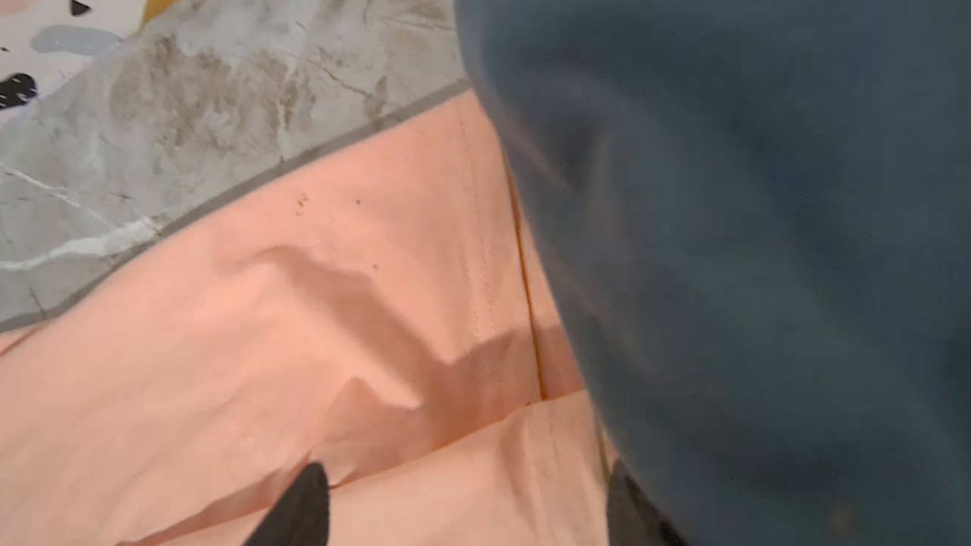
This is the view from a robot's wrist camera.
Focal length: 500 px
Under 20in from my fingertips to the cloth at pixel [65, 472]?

Yes.

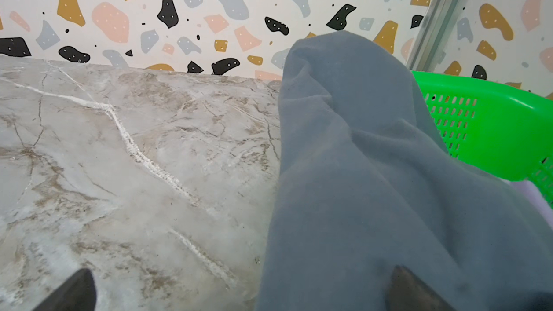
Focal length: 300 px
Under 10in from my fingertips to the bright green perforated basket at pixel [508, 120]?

No.

